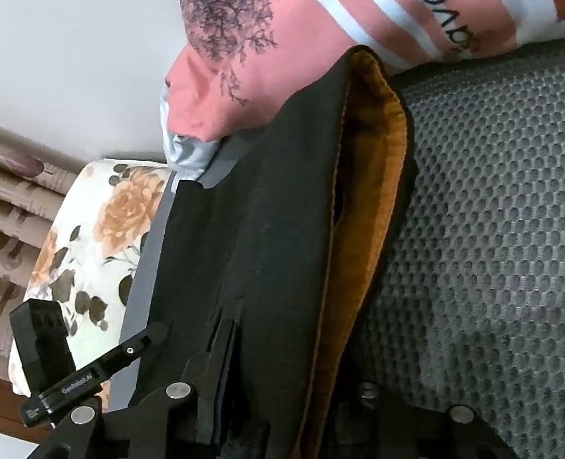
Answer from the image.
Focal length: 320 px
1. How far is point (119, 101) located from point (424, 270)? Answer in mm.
Close to 609 mm.
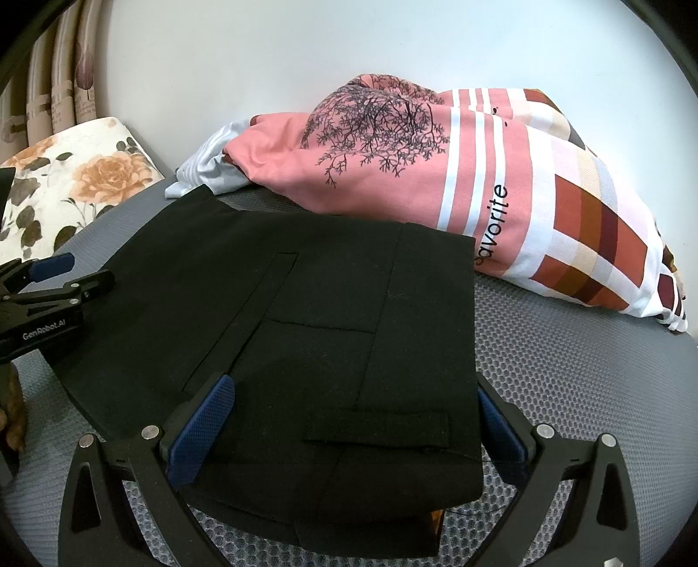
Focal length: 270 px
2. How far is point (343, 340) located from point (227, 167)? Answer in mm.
Close to 293 mm.
